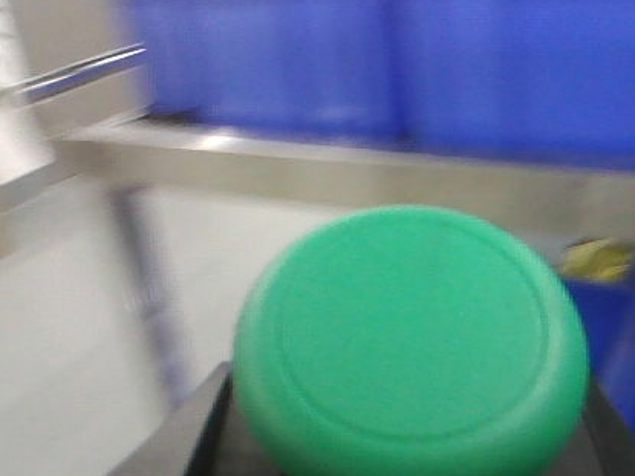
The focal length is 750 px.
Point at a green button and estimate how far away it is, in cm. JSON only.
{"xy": [410, 374], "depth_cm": 7.5}
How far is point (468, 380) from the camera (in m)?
0.075
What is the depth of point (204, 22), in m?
0.768
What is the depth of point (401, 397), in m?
0.073
